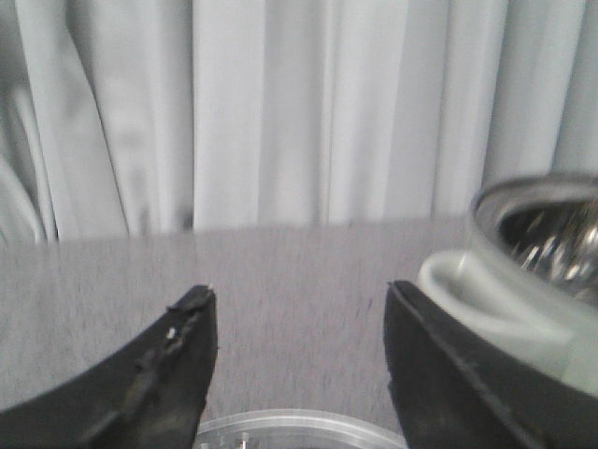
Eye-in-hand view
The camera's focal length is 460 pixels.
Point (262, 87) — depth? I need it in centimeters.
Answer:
53.1 centimeters.
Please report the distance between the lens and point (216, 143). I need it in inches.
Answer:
21.5 inches.
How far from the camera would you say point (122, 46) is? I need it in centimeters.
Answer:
50.4 centimeters.
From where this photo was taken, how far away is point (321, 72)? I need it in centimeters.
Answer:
56.7 centimeters.
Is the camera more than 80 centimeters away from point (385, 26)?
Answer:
No.
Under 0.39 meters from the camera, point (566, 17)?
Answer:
No.
